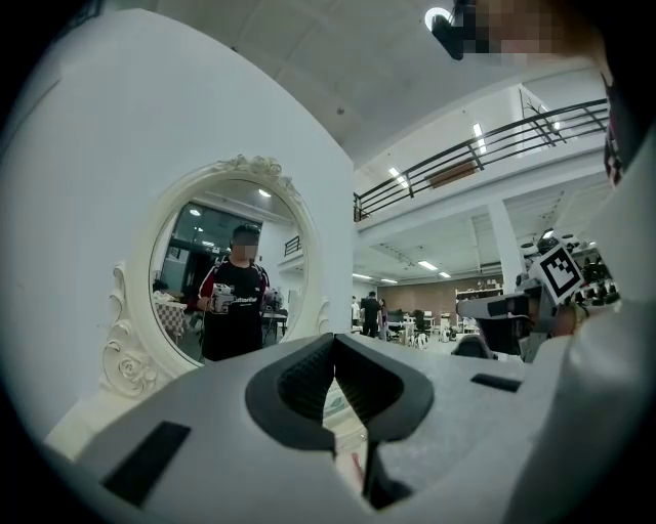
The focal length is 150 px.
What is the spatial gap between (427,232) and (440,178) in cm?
103.6

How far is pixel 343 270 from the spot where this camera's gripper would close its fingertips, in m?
0.547

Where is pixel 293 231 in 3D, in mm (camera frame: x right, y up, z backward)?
(-126, 96, -526)

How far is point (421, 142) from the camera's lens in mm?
3038

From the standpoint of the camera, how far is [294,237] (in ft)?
1.724

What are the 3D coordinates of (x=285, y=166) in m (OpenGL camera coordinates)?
(-0.168, 0.354, -0.523)

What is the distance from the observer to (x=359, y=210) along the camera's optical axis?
355.1 centimetres

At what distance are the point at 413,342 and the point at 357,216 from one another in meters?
4.027

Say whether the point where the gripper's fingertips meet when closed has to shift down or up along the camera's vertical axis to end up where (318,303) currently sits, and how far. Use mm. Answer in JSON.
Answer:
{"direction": "down", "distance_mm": 90}

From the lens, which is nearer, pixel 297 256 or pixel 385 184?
pixel 297 256

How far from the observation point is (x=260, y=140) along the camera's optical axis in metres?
0.463

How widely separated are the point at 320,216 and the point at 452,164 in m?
3.158

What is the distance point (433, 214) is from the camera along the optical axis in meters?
2.066

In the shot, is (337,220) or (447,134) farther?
(447,134)

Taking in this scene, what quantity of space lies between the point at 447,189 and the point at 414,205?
0.564 m

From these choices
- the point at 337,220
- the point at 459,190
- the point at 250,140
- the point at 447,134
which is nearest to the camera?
the point at 250,140

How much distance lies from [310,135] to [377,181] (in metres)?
4.626

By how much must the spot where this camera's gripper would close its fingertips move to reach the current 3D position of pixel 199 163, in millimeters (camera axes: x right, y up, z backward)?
(-379, 328, -209)

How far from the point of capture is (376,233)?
289.8cm

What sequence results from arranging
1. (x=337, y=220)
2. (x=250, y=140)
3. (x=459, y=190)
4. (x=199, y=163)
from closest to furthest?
(x=199, y=163)
(x=250, y=140)
(x=337, y=220)
(x=459, y=190)

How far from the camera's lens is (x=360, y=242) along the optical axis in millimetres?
3206

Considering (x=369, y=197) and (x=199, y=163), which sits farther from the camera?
(x=369, y=197)

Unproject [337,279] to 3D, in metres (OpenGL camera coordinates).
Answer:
(0.032, -0.084, -0.619)

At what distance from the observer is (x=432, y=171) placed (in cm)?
246.1

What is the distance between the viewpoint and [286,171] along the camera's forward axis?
1.705ft

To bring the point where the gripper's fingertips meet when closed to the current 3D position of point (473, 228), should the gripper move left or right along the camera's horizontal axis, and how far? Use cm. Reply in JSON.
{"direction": "right", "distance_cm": 273.1}

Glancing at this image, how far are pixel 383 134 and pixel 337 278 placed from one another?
13.558ft
